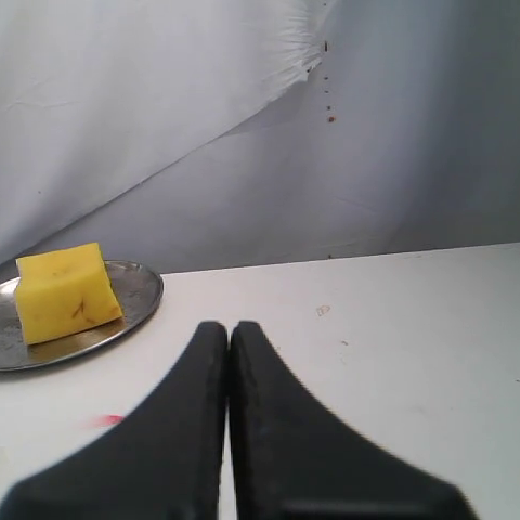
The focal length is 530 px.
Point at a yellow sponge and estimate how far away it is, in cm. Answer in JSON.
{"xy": [64, 295], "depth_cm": 59.3}
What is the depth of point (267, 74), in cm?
86.6
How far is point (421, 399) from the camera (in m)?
0.447
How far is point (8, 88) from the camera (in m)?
0.852
